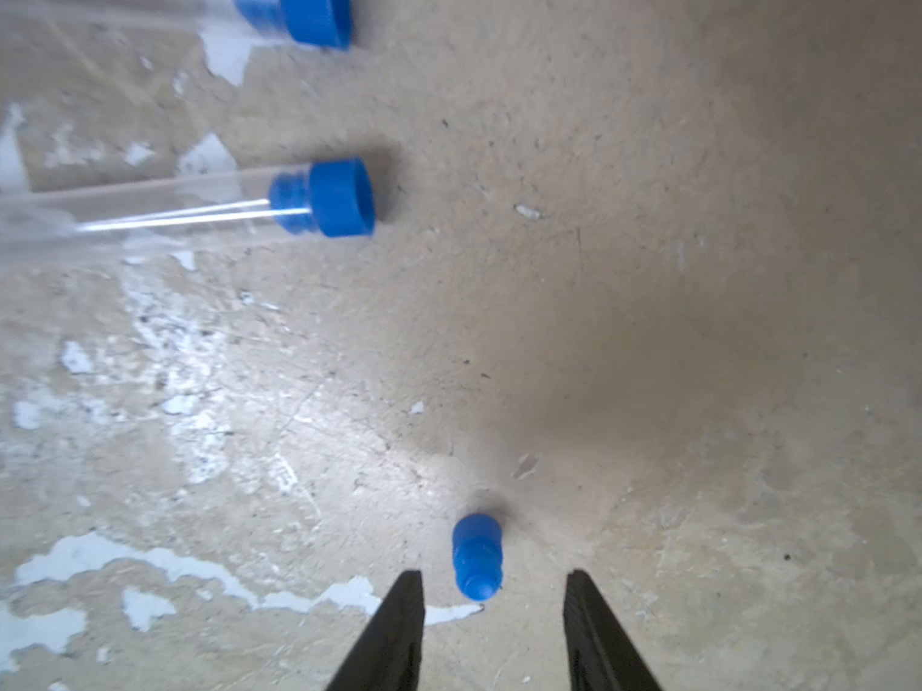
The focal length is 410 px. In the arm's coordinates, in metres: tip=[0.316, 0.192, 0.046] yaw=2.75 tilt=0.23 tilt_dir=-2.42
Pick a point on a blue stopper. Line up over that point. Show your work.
Blue stopper: at (477, 538)
Going straight down, the gripper lands at: (483, 502)
Offset right in the picture: about -0.003 m
Offset up in the picture: about -0.007 m
Picture right, in the arm's axes = (cos(yaw), sin(yaw)) = (cos(2.75), sin(2.75)) = (-0.924, 0.382)
Picture up, in the arm's axes = (-sin(yaw), cos(yaw)) = (-0.382, -0.924)
Move = offset right * picture right + offset up * picture up = -0.003 * (-0.924, 0.382) + (-0.007) * (-0.382, -0.924) = (0.005, 0.005) m
New position = tip + move = (0.316, 0.192) + (0.005, 0.005) = (0.321, 0.197) m
Distance to move = sqrt(0.005^2 + 0.005^2) = 0.007 m
Lined up already (within 0.02 m)? 0.007 < 0.02, so yes
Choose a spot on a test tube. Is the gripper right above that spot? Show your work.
Test tube: at (95, 223)
Going straight down, the gripper lands at: (483, 502)
Offset right in the picture: about -0.095 m
Offset up in the picture: about 0.078 m
Picture right, in the arm's axes = (cos(yaw), sin(yaw)) = (cos(2.75), sin(2.75)) = (-0.924, 0.382)
Picture up, in the arm's axes = (-sin(yaw), cos(yaw)) = (-0.382, -0.924)
Move = offset right * picture right + offset up * picture up = -0.095 * (-0.924, 0.382) + 0.078 * (-0.382, -0.924) = (0.058, -0.108) m
New position = tip + move = (0.316, 0.192) + (0.058, -0.108) = (0.374, 0.084) m
Distance to move = sqrt(0.058^2 + (-0.108)^2) = 0.123 m
Lined up (within 0.02 m)? 0.123 >= 0.02, so no
